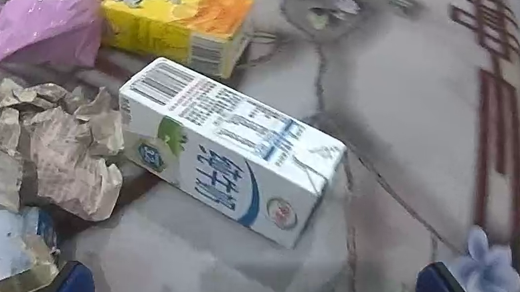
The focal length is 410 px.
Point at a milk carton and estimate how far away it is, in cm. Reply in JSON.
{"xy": [234, 152], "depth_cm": 18.3}
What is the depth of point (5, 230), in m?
0.158
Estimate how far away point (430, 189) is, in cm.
25.2
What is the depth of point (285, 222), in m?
0.196
